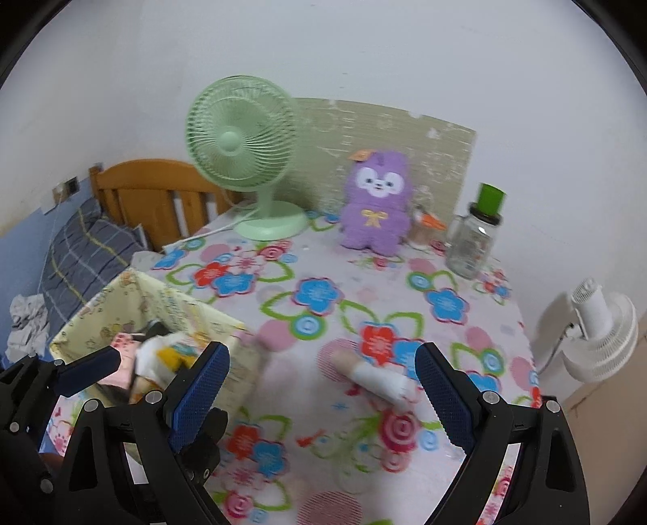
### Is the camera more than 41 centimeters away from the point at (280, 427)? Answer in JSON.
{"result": false}

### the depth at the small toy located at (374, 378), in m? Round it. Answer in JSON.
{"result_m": 0.26}

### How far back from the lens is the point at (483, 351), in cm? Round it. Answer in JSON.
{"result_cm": 31}

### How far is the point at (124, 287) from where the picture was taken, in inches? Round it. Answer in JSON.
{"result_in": 10}

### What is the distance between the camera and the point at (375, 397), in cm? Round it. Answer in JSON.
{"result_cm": 26}

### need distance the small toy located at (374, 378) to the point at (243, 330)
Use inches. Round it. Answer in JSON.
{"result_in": 6}

